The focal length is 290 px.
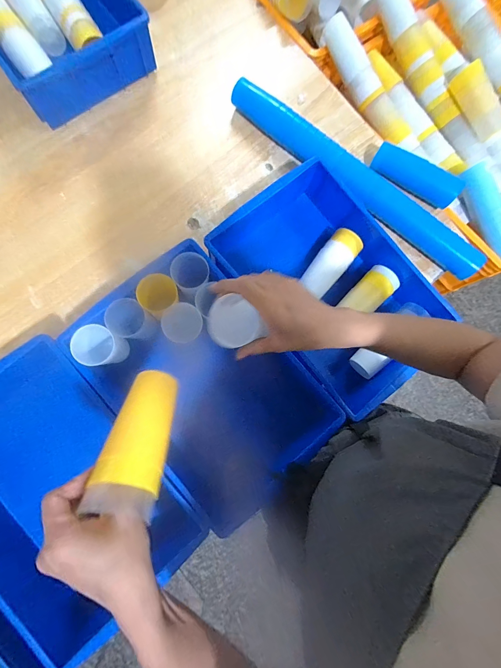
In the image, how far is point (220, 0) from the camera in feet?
2.275

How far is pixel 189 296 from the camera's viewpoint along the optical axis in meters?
0.474

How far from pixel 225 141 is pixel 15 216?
17.96 inches

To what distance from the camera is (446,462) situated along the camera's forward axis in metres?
0.227

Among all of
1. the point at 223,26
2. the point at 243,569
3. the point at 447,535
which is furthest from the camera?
the point at 243,569

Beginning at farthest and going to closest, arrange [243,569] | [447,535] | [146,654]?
1. [243,569]
2. [146,654]
3. [447,535]

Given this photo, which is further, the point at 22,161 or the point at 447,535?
the point at 22,161

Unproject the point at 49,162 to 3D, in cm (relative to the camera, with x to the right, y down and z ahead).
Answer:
(-41.1, -35.2, 59.2)

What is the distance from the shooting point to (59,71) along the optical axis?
552 mm

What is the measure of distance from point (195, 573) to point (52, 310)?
124.2 centimetres

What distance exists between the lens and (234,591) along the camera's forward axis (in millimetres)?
1227

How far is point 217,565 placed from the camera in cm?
121.9

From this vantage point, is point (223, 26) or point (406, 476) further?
point (223, 26)

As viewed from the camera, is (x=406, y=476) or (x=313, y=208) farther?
(x=313, y=208)

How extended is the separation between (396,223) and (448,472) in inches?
21.59

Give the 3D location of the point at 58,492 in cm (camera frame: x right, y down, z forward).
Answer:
(-16.3, 13.5, 24.6)

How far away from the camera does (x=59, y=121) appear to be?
1.959 ft

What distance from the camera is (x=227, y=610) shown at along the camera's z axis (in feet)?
3.985

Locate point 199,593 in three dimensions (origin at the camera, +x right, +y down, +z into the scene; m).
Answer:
(-0.212, 1.078, 1.201)

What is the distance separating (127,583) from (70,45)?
3.104 feet

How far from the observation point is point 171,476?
0.438 meters

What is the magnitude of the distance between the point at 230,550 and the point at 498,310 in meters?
1.743

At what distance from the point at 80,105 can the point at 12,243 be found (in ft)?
1.040
